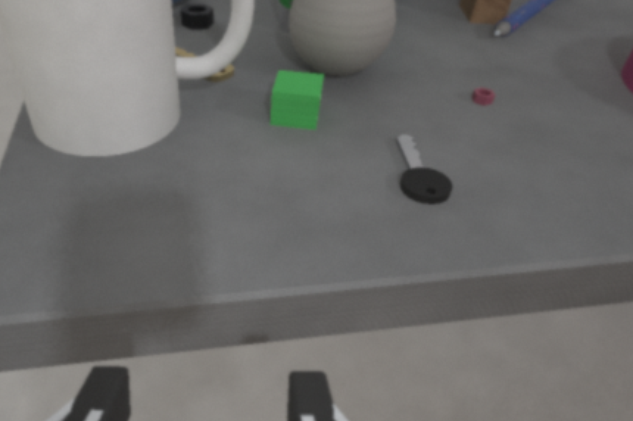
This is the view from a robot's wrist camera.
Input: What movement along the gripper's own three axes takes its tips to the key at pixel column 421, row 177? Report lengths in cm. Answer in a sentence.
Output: The key at pixel column 421, row 177 is 8.1 centimetres right, 2.9 centimetres up and 11.4 centimetres forward.
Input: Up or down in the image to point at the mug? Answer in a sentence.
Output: Shift up, then it points at the mug.
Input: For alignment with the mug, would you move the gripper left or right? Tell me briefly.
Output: Left, no doubt.
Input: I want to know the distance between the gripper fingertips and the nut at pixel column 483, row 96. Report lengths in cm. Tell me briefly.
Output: Close to 22.7 centimetres.
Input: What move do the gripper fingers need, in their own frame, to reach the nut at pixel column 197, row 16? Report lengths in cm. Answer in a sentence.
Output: Go 2.6 centimetres left, 10.9 centimetres up and 25.6 centimetres forward.
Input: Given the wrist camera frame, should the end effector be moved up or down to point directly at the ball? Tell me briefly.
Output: In the picture, up.
